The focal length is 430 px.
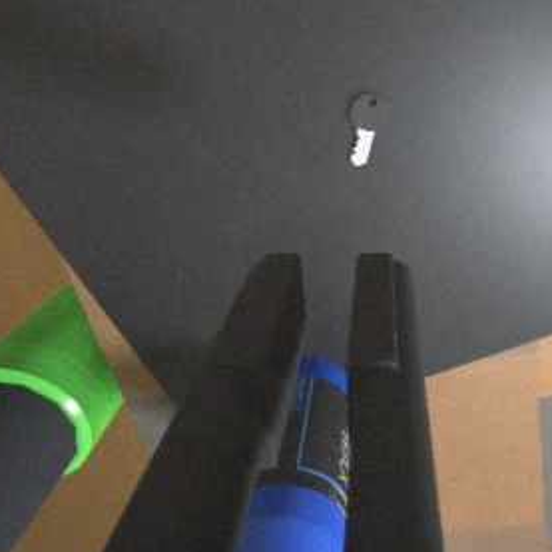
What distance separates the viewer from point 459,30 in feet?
0.55

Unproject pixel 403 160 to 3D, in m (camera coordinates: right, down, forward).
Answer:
(0.066, -0.062, 0.207)

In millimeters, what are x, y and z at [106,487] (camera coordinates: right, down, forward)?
(-519, 645, 1871)

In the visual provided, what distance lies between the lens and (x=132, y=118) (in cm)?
22.5

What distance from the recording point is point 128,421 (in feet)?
5.52

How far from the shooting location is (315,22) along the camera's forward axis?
0.18 metres

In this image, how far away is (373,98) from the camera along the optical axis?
193mm

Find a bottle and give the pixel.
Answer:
(287, 551)

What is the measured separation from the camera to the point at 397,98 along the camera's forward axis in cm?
19.0

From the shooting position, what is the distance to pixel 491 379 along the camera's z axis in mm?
274

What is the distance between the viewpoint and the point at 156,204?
9.83 inches

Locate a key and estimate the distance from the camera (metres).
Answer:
[367, 122], 0.197 metres
